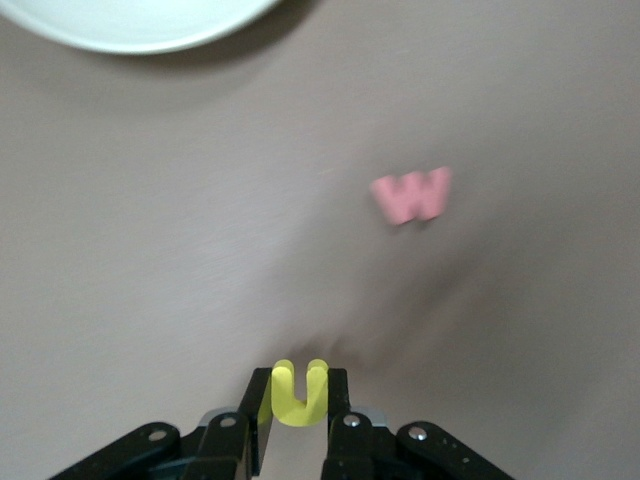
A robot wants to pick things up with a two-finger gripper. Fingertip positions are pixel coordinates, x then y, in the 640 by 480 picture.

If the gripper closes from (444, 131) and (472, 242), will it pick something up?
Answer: No

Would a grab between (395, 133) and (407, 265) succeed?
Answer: Yes

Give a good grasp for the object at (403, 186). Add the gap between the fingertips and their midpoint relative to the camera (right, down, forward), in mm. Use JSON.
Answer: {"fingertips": [[372, 163], [443, 227]], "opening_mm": 48, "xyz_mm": [43, -25, 194]}

